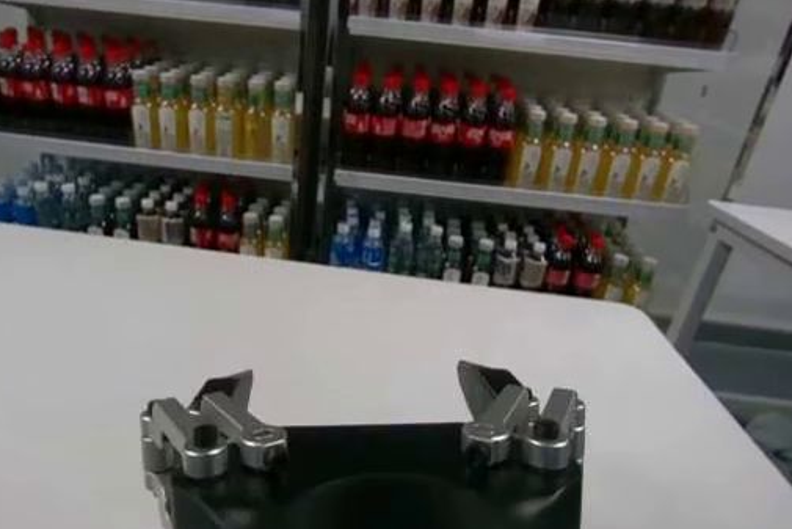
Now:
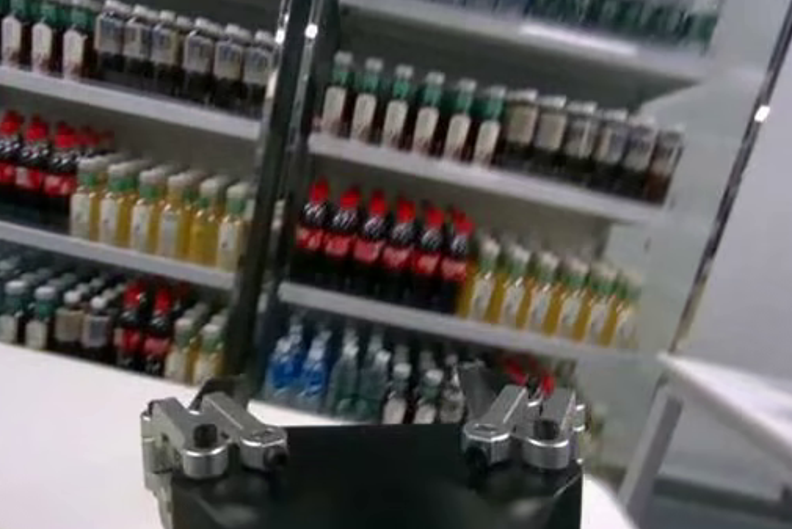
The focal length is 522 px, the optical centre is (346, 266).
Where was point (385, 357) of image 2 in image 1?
[438, 230]
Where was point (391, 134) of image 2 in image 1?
[430, 5]
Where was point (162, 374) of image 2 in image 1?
hidden
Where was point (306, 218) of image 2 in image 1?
[352, 104]
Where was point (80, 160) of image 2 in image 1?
[133, 72]
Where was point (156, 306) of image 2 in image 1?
[222, 204]
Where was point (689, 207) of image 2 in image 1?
[750, 46]
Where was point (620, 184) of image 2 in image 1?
[675, 28]
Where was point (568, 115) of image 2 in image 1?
out of view
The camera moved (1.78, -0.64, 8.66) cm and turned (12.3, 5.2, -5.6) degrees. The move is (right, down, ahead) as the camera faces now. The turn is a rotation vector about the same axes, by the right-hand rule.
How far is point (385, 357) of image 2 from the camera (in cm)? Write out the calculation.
Match in image 1: (438, 230)
Lens distortion: small
Corrected for the turn = (438, 230) rotated by (-12.3, -5.2, 5.6) degrees = (388, 349)
Parallax in y = 349 − 357 = -8 px, too small to triangulate
Estimated depth ≈ 128.4 cm
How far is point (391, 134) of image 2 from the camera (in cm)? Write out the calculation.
Match in image 1: (430, 5)
Lens distortion: small
Corrected for the turn = (430, 5) rotated by (-12.3, -5.2, 5.6) degrees = (395, 141)
Parallax in y = 141 − 134 = 7 px, too small to triangulate
Estimated depth ≈ 123.0 cm
